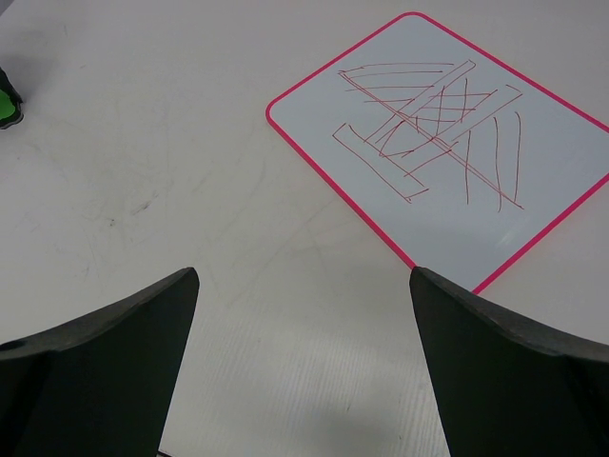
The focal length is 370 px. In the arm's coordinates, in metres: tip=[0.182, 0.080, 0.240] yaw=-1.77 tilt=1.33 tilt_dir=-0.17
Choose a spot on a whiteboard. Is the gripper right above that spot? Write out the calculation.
Whiteboard: pixel (460, 157)
Where the gripper would land: (338, 355)
Offset right in the image ~ 0.150 m
Offset up in the image ~ 0.214 m
Image right, in the arm's axes = (cos(yaw), sin(yaw)) = (cos(-1.77), sin(-1.77)) = (-0.198, -0.980)
Image up, in the arm's axes = (-sin(yaw), cos(yaw)) = (0.980, -0.198)
Move = offset right * image right + offset up * image up = 0.150 * (-0.198, -0.980) + 0.214 * (0.980, -0.198) = (0.180, -0.189) m
New position = tip + move = (0.182, 0.080) + (0.180, -0.189) = (0.362, -0.109) m
Distance to move = sqrt(0.180**2 + (-0.189)**2) = 0.261 m
Lined up (within 0.02 m)? 0.261 >= 0.02, so no
